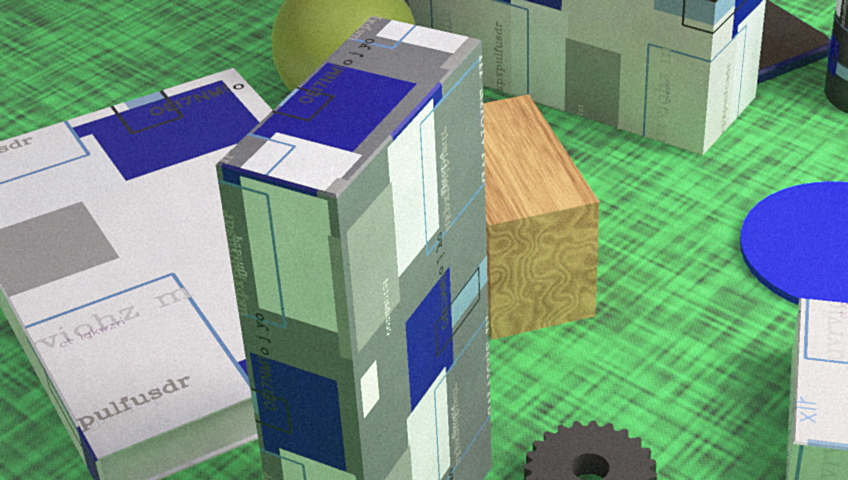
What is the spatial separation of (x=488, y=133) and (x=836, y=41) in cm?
20.6

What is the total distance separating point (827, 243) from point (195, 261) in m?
0.275

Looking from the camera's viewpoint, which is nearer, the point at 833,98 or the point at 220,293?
the point at 220,293

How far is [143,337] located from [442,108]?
0.214 metres

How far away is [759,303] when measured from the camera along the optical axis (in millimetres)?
642

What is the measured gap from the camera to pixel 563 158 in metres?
0.628

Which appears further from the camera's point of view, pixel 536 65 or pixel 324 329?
pixel 536 65

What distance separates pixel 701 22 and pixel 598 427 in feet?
0.700

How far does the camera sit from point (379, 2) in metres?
0.735

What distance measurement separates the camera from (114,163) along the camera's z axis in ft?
2.313

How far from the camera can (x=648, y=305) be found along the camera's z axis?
64.4 cm

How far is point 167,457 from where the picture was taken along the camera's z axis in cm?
57.5

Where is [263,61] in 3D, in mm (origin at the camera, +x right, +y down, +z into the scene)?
(-86, -96, 816)

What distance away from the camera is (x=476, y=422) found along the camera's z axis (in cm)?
54.4

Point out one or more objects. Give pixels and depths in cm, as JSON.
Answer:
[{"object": "box", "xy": [367, 263], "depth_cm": 42.6}]

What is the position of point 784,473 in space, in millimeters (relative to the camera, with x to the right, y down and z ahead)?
(134, 87, 565)

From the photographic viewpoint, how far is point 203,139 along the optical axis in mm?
718

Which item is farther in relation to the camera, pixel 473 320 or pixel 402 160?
pixel 473 320
